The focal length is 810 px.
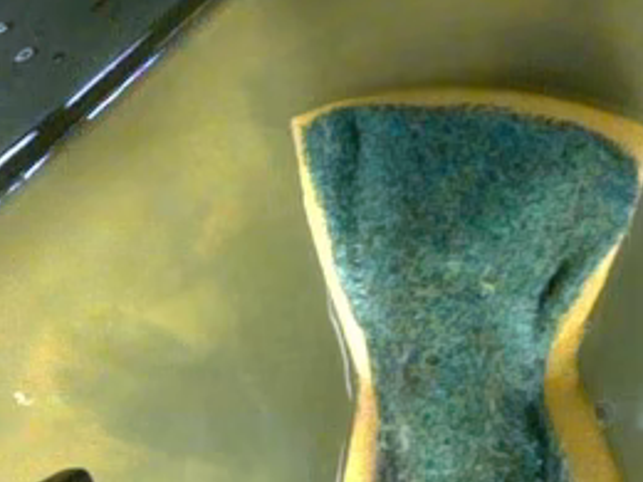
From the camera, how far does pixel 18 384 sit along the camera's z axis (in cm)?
15.1

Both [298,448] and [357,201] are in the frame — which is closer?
[357,201]

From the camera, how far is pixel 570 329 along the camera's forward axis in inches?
4.62

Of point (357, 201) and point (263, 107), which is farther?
point (263, 107)

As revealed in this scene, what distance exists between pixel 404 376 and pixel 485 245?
0.023 m

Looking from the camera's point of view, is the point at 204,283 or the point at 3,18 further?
the point at 204,283

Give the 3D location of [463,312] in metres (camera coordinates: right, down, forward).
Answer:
(0.020, 0.010, 0.113)

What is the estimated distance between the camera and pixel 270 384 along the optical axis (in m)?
0.144

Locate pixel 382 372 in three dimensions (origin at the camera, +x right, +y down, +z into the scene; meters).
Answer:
(0.009, 0.019, 0.118)

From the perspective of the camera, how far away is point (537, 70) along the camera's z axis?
0.129 m

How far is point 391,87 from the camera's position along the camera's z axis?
0.133m

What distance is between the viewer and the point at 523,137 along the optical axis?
110 mm

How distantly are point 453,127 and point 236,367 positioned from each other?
6.0 centimetres

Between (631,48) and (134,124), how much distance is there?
0.272 feet

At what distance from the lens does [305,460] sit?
0.146 metres

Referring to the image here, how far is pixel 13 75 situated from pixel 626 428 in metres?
0.111

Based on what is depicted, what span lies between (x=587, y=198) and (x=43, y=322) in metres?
0.094

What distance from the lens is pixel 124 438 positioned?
0.492 feet

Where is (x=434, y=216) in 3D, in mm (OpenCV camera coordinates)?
(16, -3, 111)

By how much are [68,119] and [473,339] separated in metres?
0.075

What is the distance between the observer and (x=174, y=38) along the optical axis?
0.453ft
